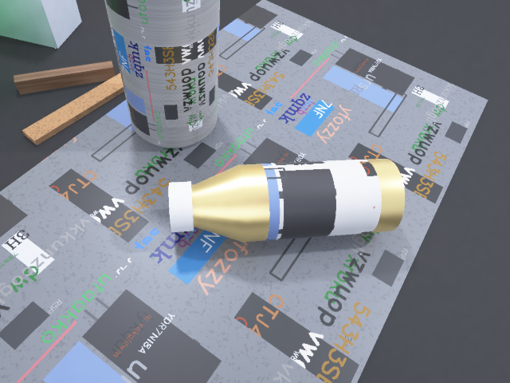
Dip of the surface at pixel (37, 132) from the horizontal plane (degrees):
1
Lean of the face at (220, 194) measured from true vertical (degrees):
64
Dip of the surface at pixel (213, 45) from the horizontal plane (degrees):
89
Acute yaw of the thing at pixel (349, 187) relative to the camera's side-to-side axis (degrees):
8
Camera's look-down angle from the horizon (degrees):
54
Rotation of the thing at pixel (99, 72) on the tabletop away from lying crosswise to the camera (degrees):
21
